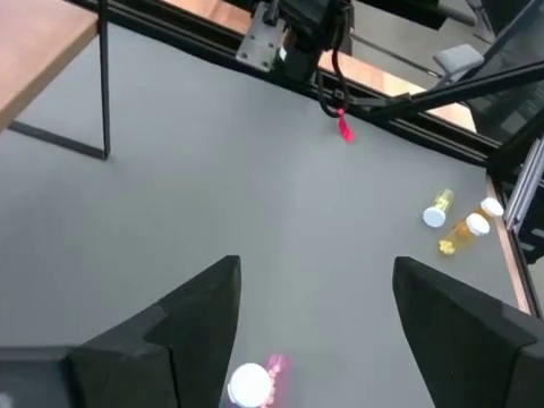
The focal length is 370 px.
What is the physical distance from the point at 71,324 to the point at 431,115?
56.5cm

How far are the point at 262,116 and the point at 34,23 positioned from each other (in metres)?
0.279

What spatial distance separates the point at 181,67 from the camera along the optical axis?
0.482 meters

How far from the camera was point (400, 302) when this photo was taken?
9.9 cm

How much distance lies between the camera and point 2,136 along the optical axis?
1.141ft

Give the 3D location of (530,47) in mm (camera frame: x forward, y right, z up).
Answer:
(1350, 984, 597)

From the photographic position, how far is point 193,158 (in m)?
0.404

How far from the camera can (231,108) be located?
468 millimetres

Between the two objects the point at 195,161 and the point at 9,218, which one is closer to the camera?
the point at 9,218

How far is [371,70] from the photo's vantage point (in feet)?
2.099

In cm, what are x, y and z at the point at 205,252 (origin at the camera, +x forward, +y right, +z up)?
(34.5, -6.2, -4.5)

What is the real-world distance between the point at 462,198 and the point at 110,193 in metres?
0.457

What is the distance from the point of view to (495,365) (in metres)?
0.061

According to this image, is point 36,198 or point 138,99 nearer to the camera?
point 36,198

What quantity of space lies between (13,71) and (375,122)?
1.478 ft

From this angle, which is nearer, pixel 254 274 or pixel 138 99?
pixel 254 274

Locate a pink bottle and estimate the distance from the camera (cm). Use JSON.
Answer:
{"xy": [257, 383], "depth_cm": 23.4}

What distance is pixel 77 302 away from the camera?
28.7 centimetres
